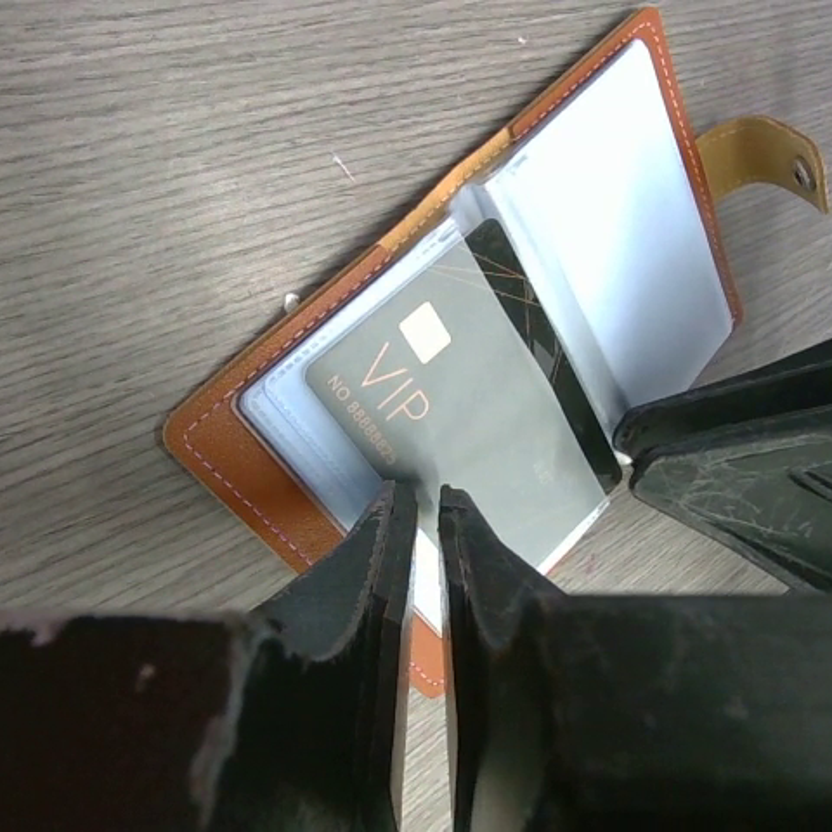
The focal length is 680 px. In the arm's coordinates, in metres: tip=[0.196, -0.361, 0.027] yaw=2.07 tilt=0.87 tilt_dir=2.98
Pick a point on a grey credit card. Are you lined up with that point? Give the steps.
Grey credit card: pixel (437, 416)
Spot straight below the gripper: (388, 486)
Error right in the image ~ 0.006 m
Error up in the image ~ 0.019 m
Image right, in the arm's axes = (cos(yaw), sin(yaw)) = (cos(2.07), sin(2.07)) = (-0.479, 0.878)
Image up, in the arm's axes = (-sin(yaw), cos(yaw)) = (-0.878, -0.479)
Move = error right * image right + error up * image up = 0.006 * (-0.479, 0.878) + 0.019 * (-0.878, -0.479) = (-0.020, -0.004) m
Target = tip + move = (0.196, -0.361) + (-0.020, -0.004) = (0.176, -0.365) m
Length of the move = sqrt((-0.020)**2 + (-0.004)**2) = 0.02040 m
Lined up (within 0.02 m)? 0.02040 >= 0.02, so no
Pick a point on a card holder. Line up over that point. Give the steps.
Card holder: pixel (229, 455)
Spot straight below the gripper: (388, 486)
Error right in the image ~ -0.038 m
Error up in the image ~ 0.015 m
Image right, in the arm's axes = (cos(yaw), sin(yaw)) = (cos(2.07), sin(2.07)) = (-0.479, 0.878)
Image up, in the arm's axes = (-sin(yaw), cos(yaw)) = (-0.878, -0.479)
Move = error right * image right + error up * image up = -0.038 * (-0.479, 0.878) + 0.015 * (-0.878, -0.479) = (0.005, -0.041) m
Target = tip + move = (0.196, -0.361) + (0.005, -0.041) = (0.201, -0.402) m
Length of the move = sqrt(0.005**2 + (-0.041)**2) = 0.041 m
Lined up before moving (within 0.02 m)? 0.041 >= 0.02, so no
